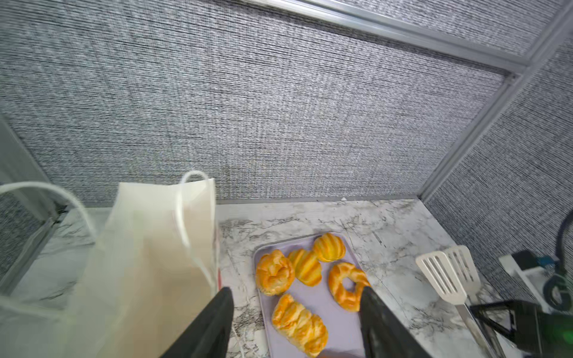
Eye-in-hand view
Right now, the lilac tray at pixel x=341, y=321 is 41 centimeters from the gripper tips.
